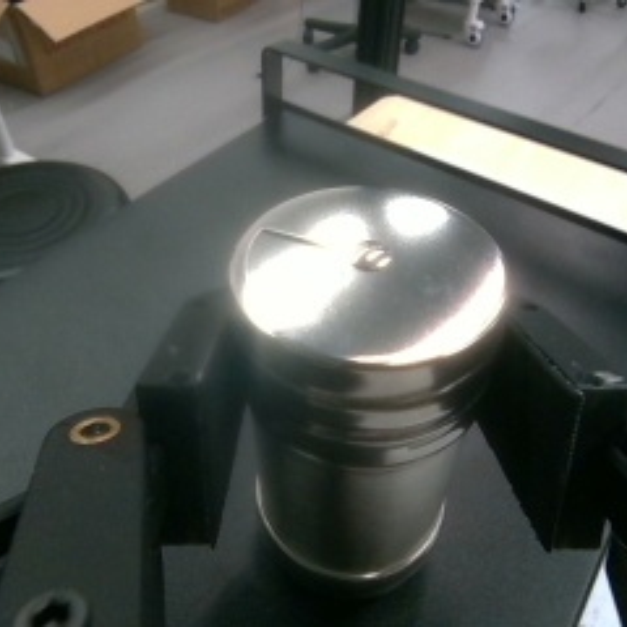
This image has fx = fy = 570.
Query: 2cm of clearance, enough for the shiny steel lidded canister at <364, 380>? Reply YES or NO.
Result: NO
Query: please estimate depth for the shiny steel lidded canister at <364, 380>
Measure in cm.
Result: 6.2cm
